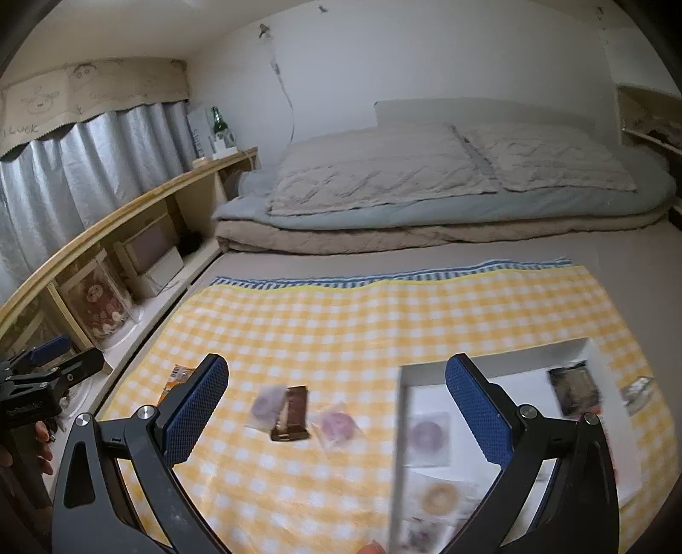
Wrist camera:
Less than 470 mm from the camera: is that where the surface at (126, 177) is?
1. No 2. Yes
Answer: 1
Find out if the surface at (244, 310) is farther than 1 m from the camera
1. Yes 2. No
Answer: 2
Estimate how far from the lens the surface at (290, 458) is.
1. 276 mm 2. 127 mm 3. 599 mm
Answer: 1
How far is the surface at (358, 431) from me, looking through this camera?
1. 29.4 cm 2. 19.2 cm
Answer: 1
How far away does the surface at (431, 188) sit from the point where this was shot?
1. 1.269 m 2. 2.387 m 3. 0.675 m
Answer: 3
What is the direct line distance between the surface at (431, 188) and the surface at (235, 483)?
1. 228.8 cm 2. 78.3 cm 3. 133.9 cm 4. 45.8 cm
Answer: 2
